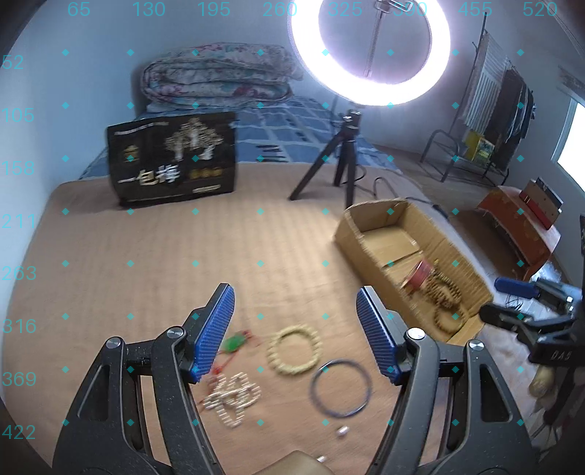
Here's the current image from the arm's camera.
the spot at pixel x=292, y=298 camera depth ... 27.9 centimeters
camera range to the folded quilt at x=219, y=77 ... 78.7 centimeters
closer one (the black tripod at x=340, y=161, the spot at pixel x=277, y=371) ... the spot at pixel x=277, y=371
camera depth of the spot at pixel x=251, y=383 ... 19.3 centimeters
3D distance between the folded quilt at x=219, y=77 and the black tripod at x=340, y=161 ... 76.9 centimeters
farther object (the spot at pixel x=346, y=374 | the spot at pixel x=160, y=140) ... the spot at pixel x=160, y=140
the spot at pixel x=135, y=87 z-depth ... 65.8 centimeters
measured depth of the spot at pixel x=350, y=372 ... 21.6 centimeters
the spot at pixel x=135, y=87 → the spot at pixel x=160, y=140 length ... 76.8 centimeters
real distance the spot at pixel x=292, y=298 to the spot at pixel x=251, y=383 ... 12.1 centimeters
